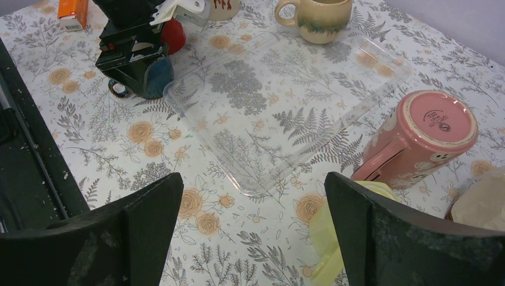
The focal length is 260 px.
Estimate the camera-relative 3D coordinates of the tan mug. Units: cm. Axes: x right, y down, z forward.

(10.3, -22.2, 43.4)

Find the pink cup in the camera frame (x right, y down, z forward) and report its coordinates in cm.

(18.1, -1.2, 27.1)

